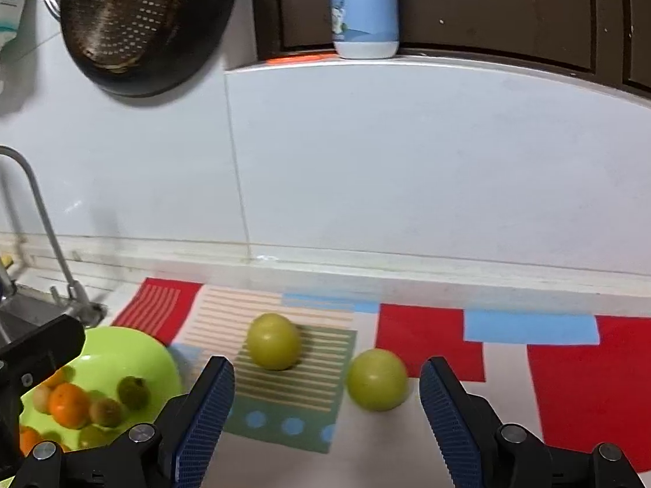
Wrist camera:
- Looking at the front of a transparency of this image, is the chrome tap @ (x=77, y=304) on the right or left of the green tomato @ (x=378, y=380)?
- left
- If you numbered the chrome tap and the green tomato @ (x=378, y=380) from right to left, which would get number 1: the chrome tap or the green tomato @ (x=378, y=380)?
- the green tomato
- Splitting the image down the middle and listing items per half, on which half's list, left or right, does the lime-green plastic plate @ (x=112, y=354) not appear?
- right
- Towing the chrome tap and the orange @ (x=70, y=402) away from the lens together, is the orange @ (x=70, y=402) the trailing one?
- yes
